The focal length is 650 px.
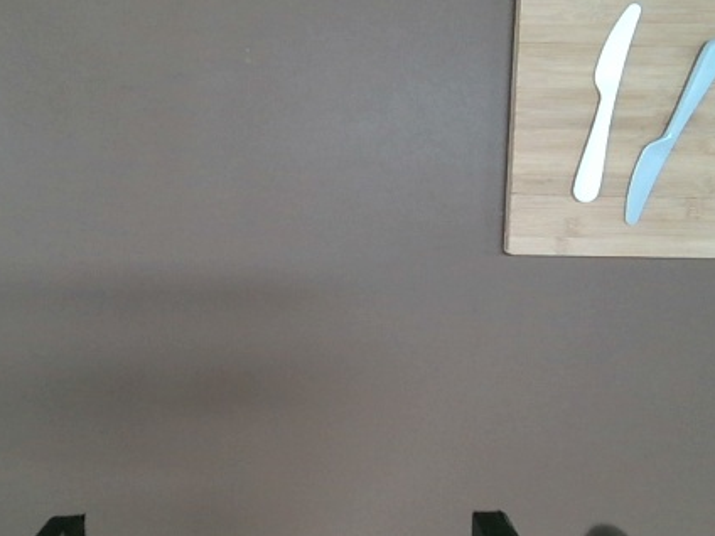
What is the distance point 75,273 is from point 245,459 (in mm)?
244

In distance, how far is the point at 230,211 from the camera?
60.6 cm

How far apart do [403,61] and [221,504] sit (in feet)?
1.510

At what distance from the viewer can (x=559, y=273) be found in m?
0.624

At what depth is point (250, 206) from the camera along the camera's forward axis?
0.606 m

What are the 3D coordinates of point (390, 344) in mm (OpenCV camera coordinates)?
(31, 74, 626)

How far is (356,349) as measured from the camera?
0.625 m

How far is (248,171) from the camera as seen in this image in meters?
0.603

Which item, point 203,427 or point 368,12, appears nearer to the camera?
point 368,12

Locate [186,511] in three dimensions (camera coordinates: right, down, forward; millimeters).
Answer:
(-171, 244, 637)

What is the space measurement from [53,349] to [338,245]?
0.964 ft

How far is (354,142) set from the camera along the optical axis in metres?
0.603

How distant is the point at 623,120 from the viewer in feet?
1.960

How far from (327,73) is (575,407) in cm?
39.5

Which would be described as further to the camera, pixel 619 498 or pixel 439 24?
pixel 619 498

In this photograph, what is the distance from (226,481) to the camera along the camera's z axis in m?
0.635

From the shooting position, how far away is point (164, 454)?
0.630 meters

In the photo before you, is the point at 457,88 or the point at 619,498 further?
the point at 619,498

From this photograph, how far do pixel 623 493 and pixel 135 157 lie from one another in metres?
0.573

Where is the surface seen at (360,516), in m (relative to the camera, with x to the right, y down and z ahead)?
(0.002, 0.248, 0.644)

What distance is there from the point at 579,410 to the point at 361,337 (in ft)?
0.733
